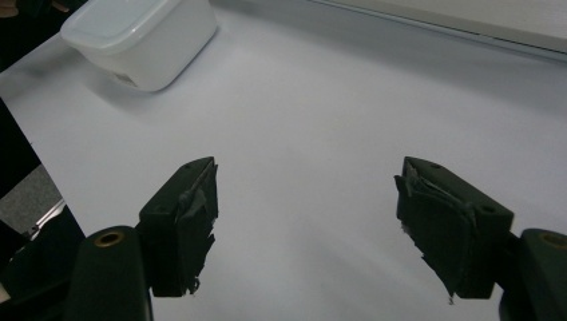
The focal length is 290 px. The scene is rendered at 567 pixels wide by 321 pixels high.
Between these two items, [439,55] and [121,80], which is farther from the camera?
[121,80]

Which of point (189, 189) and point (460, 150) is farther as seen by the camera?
point (460, 150)

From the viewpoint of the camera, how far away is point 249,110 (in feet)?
0.806

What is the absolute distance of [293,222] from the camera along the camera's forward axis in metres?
0.186

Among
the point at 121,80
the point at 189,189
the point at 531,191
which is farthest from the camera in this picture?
the point at 121,80

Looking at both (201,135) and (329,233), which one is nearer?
(329,233)

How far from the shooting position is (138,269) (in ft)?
0.189

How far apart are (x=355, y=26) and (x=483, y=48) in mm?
104

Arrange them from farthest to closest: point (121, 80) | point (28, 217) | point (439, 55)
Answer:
point (28, 217) > point (121, 80) > point (439, 55)

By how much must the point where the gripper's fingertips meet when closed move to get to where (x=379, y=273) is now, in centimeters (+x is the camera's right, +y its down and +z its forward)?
(4.4, 5.6, 4.6)

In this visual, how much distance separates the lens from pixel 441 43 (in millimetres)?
224

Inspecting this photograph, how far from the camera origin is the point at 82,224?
0.759 feet

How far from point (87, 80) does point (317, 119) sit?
0.285 meters

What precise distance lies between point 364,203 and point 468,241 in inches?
4.43

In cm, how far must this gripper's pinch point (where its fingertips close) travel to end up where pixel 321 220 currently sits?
7.8

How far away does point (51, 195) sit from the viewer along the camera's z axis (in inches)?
47.50

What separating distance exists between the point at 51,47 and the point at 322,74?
40.1 cm

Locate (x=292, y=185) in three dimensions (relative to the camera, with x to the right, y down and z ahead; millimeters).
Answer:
(6, 17, 200)

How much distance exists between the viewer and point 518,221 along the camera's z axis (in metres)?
0.153

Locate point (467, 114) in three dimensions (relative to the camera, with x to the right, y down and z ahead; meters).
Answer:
(0.122, -0.030, 0.190)

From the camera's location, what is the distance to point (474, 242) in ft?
0.220

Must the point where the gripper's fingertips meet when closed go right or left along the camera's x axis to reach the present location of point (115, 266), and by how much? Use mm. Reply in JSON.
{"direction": "left", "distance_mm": 43}

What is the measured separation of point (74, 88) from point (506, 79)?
418mm

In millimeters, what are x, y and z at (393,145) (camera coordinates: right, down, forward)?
(74, -10, 194)

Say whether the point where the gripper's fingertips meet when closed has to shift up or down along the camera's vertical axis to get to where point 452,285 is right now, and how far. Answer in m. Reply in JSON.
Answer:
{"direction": "down", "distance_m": 0.025}

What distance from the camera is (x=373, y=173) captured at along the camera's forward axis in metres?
0.189

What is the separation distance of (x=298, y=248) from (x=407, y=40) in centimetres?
18.7
